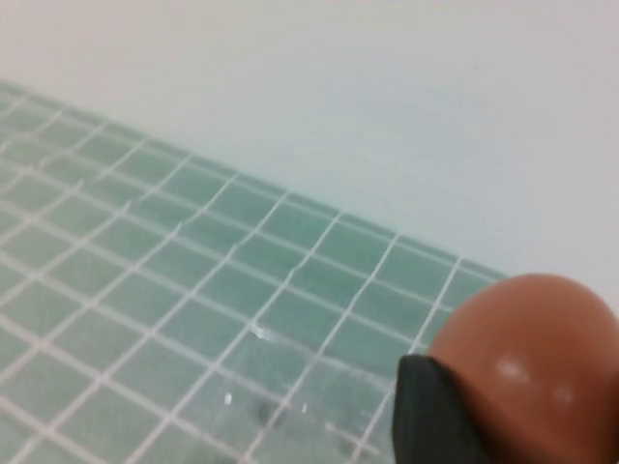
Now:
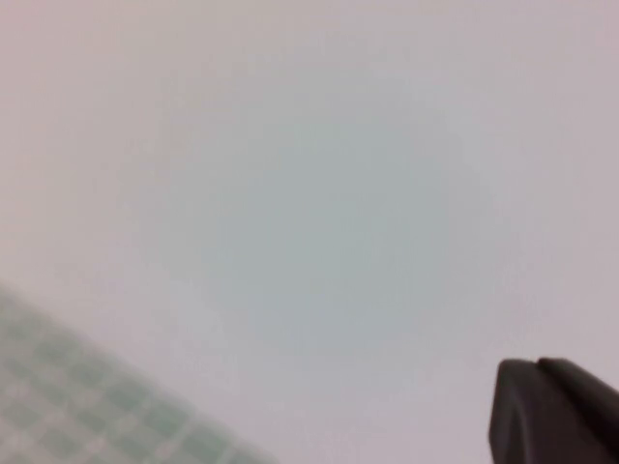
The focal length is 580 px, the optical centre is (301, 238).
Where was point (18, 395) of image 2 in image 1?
[83, 228]
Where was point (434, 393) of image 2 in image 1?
[612, 154]
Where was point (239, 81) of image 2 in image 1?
out of view
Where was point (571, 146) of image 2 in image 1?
out of view
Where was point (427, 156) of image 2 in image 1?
out of view
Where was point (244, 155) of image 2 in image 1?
out of view
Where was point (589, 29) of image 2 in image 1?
out of view
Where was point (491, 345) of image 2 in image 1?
out of view
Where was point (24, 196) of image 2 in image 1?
out of view
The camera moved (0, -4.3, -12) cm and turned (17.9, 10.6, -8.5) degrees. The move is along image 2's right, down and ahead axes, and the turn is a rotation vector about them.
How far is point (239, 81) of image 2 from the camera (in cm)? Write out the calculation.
In image 1: out of view, so can't triangulate
Estimated depth ≈ 40.8 cm
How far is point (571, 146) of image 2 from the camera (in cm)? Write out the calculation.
In image 1: out of view, so can't triangulate
Estimated depth ≈ 37.1 cm
